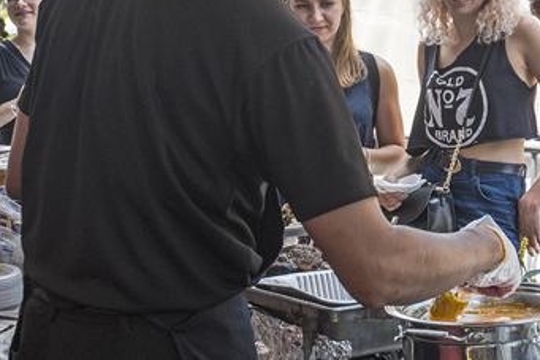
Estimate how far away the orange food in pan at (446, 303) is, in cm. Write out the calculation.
Opposite edges: (431, 305), (467, 305)
Physical span ≈ 6.5 cm
Span in pixels = 467 − 431 = 36 px
Focal length ≈ 1070 px
Distance = focal length × physical span / span in pixels = 1070 × 6.5 / 36 = 193.2 cm
